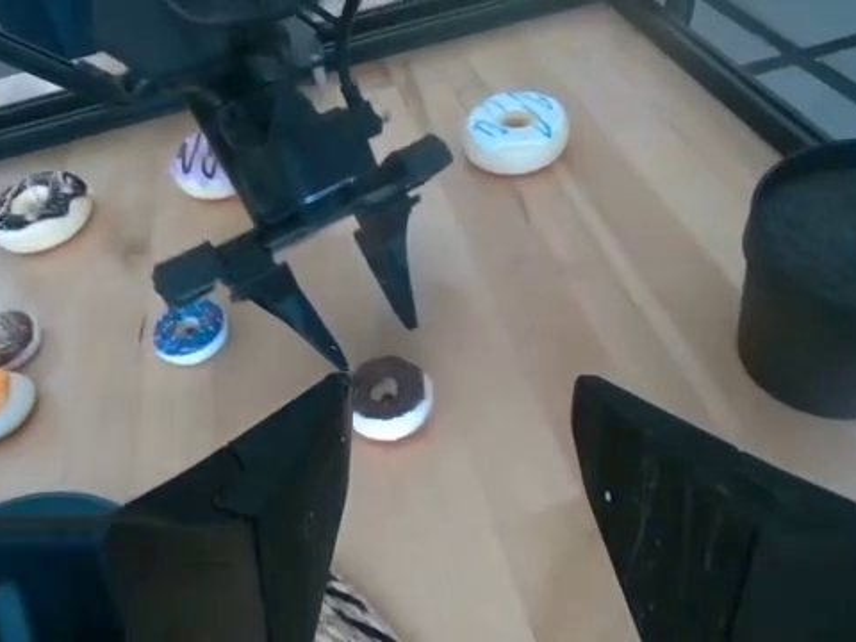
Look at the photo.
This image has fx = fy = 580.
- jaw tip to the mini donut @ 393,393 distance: 20.9 cm
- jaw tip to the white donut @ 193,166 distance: 44.5 cm
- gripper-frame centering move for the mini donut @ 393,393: 2.0 cm left / 9.2 cm down
